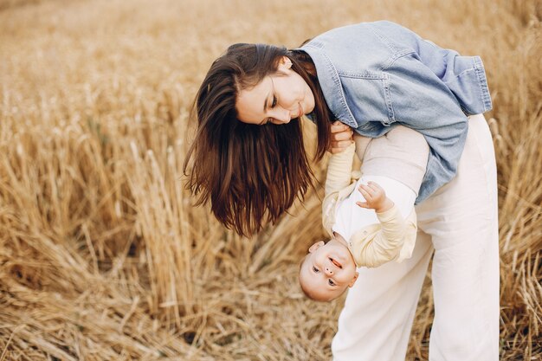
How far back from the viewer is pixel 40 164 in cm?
269

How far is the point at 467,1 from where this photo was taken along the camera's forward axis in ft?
12.9

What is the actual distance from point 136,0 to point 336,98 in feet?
20.5

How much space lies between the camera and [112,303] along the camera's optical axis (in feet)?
7.56

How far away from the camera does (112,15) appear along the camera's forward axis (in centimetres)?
615

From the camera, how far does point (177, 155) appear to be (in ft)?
8.73

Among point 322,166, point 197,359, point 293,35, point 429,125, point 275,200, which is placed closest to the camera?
point 429,125

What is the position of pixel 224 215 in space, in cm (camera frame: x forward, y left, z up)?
(151, 14, -10)

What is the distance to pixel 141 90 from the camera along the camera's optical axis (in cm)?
305

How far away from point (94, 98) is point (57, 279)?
3.70 ft

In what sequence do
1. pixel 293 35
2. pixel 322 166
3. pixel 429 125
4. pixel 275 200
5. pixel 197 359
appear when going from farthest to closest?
pixel 293 35
pixel 322 166
pixel 197 359
pixel 275 200
pixel 429 125

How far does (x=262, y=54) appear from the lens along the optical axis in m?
1.29

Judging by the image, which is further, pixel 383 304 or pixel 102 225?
pixel 102 225

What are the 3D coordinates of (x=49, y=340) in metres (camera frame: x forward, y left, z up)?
(2.06, 0.89, -0.64)

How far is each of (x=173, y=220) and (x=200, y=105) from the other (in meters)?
1.02

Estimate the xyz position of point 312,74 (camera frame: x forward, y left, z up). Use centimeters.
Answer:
(134, -11, 28)

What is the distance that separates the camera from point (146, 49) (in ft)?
13.8

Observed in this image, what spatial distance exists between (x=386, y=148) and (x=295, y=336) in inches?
47.2

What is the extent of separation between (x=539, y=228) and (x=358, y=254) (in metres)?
1.10

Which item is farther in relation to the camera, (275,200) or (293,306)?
(293,306)

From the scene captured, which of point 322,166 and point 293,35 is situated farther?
point 293,35

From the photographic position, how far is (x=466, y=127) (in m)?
1.31

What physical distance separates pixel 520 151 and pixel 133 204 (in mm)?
1843
